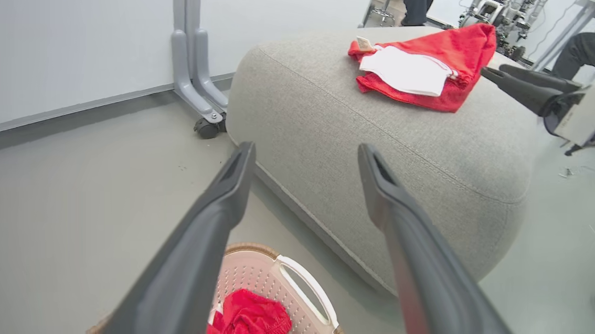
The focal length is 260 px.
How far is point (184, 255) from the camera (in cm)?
6.0
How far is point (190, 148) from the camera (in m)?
0.696
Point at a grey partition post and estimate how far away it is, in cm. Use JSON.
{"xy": [192, 61], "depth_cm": 76.5}
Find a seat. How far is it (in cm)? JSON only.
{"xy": [381, 139], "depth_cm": 36.9}
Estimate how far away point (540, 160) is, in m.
1.131
